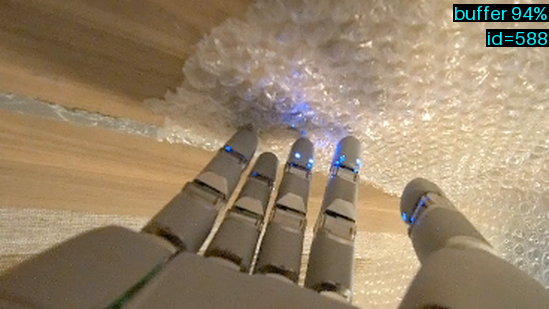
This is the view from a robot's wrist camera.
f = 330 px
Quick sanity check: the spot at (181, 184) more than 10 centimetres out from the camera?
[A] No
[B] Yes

[B]

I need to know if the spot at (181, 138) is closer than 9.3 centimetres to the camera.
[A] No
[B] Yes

[A]

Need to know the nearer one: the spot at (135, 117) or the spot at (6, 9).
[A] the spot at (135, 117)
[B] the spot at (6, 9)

[B]

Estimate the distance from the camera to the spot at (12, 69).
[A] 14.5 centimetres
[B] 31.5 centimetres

[A]

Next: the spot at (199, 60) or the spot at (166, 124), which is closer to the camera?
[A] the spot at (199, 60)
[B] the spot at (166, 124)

[A]

